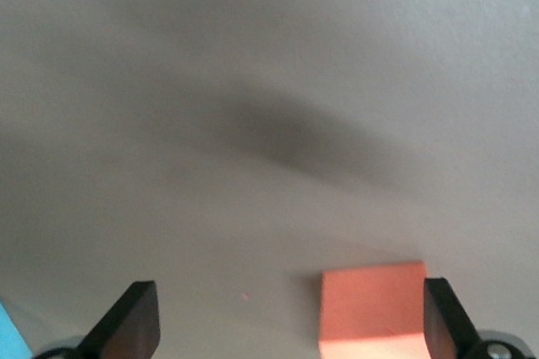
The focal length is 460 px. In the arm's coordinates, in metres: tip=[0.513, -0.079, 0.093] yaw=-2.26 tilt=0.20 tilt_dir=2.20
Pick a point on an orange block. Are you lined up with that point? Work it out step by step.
Orange block: pixel (372, 346)
Spot straight below the gripper: (309, 171)
Offset right in the image ≈ 0.034 m
Offset up in the image ≈ -0.079 m
Image right, in the arm's axes = (cos(yaw), sin(yaw)) = (cos(-2.26), sin(-2.26)) = (-0.636, -0.772)
Image up, in the arm's axes = (-sin(yaw), cos(yaw)) = (0.772, -0.636)
Move = offset right × image right + offset up × image up = 0.034 × (-0.636, -0.772) + (-0.079) × (0.772, -0.636) = (-0.083, 0.024) m
New position = tip + move = (0.513, -0.079) + (-0.083, 0.024) = (0.430, -0.055) m
Length of the move = √((-0.083)² + 0.024²) = 0.086 m
Lined up (within 0.02 m)? 0.086 ≥ 0.02, so no
